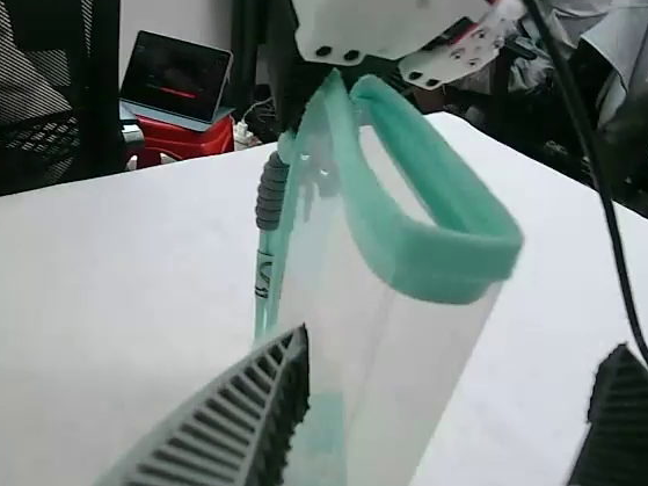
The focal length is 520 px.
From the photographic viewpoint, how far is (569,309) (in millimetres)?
446

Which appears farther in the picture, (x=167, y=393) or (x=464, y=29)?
(x=167, y=393)

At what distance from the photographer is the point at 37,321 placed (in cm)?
34.3

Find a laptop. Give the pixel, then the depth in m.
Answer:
(179, 72), 1.337 m

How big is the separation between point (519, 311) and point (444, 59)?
30.5 cm

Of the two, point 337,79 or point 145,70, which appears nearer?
point 337,79

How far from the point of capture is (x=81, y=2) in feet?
1.96

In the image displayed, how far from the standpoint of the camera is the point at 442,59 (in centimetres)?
18.3

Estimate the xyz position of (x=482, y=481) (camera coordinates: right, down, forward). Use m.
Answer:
(0.093, 0.139, 0.306)

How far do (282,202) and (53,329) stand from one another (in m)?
0.20

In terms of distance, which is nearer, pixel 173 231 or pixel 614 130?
pixel 173 231

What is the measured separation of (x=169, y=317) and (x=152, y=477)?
11.10 inches

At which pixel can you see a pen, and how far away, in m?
(268, 217), 0.236 m

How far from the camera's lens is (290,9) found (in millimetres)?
169

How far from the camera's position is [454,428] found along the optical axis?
0.34 metres

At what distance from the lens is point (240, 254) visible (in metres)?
0.41

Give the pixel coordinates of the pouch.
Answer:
[376, 316]

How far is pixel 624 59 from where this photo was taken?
1.80 m

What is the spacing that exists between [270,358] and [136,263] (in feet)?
1.02

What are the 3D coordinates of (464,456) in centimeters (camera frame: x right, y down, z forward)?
(8.6, 13.0, 32.0)
